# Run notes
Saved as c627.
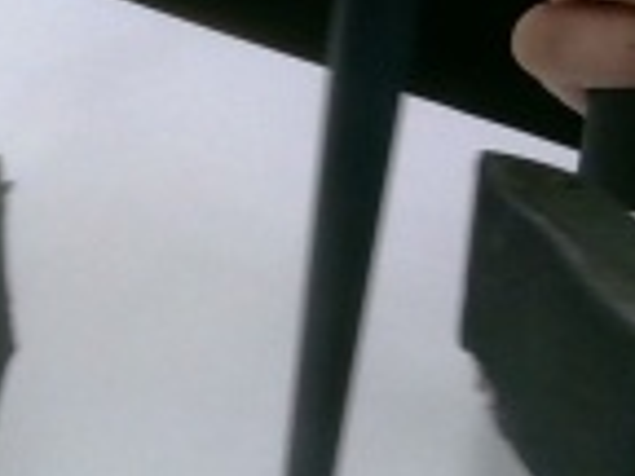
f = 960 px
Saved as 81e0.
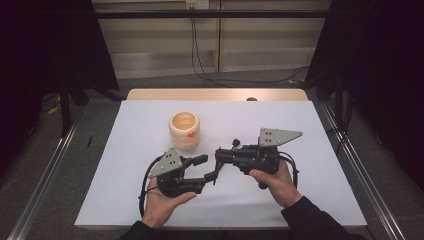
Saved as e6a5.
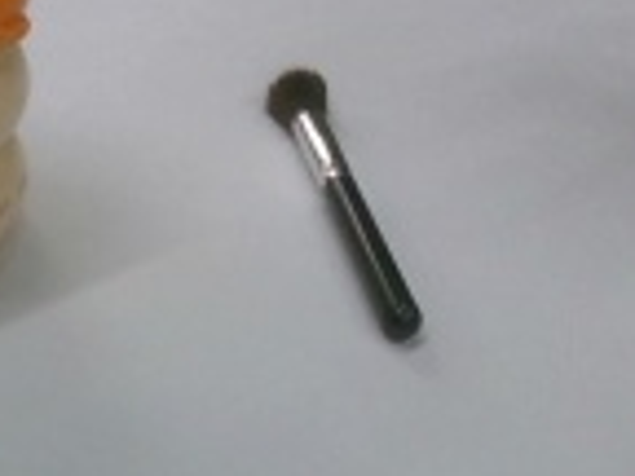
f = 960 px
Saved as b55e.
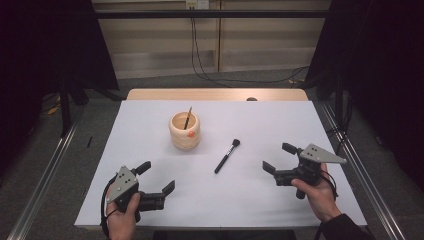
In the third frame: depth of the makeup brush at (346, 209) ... 0.322 m
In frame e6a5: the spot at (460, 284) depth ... 0.316 m
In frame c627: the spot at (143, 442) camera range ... 0.286 m
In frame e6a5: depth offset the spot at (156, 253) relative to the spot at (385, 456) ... 0.051 m
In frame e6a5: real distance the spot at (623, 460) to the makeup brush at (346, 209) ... 0.110 m
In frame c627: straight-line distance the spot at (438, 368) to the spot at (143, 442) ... 0.115 m
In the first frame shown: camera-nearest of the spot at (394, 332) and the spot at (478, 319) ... the spot at (478, 319)
